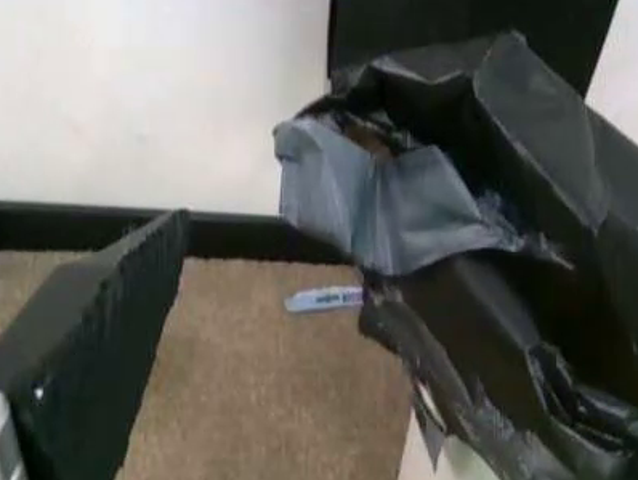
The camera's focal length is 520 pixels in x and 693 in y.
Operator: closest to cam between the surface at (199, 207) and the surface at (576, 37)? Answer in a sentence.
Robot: The surface at (576, 37) sits closer.
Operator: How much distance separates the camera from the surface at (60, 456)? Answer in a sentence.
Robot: The depth is 3.1 inches.
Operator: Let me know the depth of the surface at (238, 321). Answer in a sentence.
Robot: Its depth is about 24.0 inches.
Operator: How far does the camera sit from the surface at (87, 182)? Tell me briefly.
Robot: 23.6 inches.
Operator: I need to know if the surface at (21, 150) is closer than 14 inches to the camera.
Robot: Nope.
